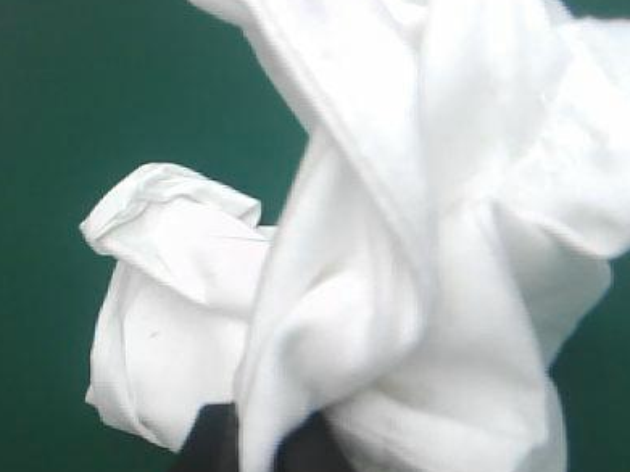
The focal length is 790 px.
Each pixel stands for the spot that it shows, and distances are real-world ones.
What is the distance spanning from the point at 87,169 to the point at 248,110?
143mm

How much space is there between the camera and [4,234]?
586 millimetres

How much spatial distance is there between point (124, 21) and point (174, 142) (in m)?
0.12

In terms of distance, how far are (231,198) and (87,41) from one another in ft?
0.73

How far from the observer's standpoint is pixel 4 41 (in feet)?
2.16

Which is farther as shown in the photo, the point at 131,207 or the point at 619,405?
the point at 131,207

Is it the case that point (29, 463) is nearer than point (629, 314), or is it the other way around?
point (629, 314)

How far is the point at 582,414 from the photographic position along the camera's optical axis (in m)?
0.33

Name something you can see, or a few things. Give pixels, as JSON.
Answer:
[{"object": "T-shirt", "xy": [442, 192]}]

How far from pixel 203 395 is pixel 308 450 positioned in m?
0.30

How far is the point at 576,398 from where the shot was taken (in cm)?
33.3

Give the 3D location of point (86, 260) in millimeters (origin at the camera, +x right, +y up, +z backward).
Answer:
(-154, -16, -525)

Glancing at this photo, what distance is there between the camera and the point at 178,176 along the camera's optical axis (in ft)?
1.54

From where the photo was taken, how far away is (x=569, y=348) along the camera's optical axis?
340mm

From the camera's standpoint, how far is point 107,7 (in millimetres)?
589

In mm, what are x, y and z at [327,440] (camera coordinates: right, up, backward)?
(2, -27, -105)

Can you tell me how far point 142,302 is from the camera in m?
0.43
